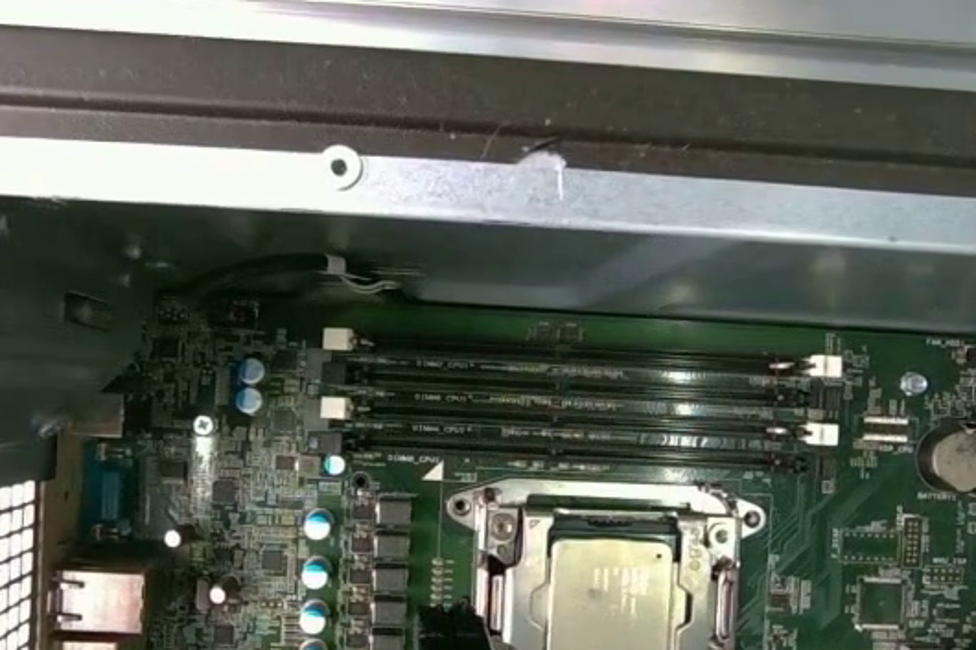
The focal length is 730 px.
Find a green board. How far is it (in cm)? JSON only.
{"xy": [871, 617], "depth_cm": 23.7}
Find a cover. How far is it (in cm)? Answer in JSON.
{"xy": [507, 579], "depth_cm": 22.7}
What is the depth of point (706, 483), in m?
0.232
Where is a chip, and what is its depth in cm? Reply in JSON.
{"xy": [615, 603], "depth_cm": 22.6}
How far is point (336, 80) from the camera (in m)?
0.081
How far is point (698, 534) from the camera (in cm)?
22.7
